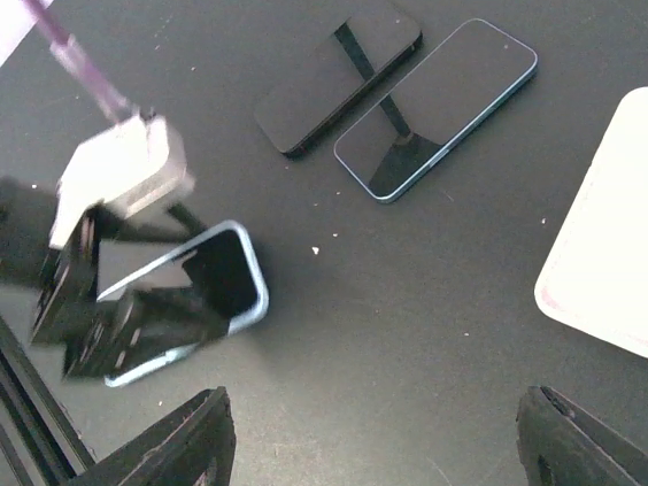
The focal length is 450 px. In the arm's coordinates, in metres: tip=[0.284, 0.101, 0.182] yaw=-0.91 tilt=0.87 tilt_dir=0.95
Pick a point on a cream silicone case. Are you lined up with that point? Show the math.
Cream silicone case: at (626, 277)
Where the gripper would land, going straight down: (475, 423)
Gap right in the image ≈ 0.088 m
Gap up in the image ≈ 0.074 m
Image right, in the arm's axes = (cos(yaw), sin(yaw)) = (cos(-0.91), sin(-0.91)) = (0.614, -0.790)
Image up, in the arm's axes = (-sin(yaw), cos(yaw)) = (0.790, 0.614)
Move = gap right × image right + gap up × image up = 0.088 × (0.614, -0.790) + 0.074 × (0.790, 0.614) = (0.112, -0.024) m
Goal = tip + move = (0.284, 0.101) + (0.112, -0.024) = (0.396, 0.077) m
Distance to move = √(0.112² + (-0.024)²) = 0.115 m
Lined up (within 0.02 m)? 0.115 ≥ 0.02, so no
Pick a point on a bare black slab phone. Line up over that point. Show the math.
Bare black slab phone: at (376, 38)
Where the gripper would land, going straight down: (475, 423)
Gap right in the image ≈ -0.052 m
Gap up in the image ≈ 0.294 m
Image right, in the arm's axes = (cos(yaw), sin(yaw)) = (cos(-0.91), sin(-0.91)) = (0.614, -0.790)
Image up, in the arm's axes = (-sin(yaw), cos(yaw)) = (0.790, 0.614)
Move = gap right × image right + gap up × image up = -0.052 × (0.614, -0.790) + 0.294 × (0.790, 0.614) = (0.200, 0.222) m
Goal = tip + move = (0.284, 0.101) + (0.200, 0.222) = (0.484, 0.323) m
Distance to move = √(0.200² + 0.222²) = 0.299 m
Already lined up (within 0.02 m)? 0.299 ≥ 0.02, so no
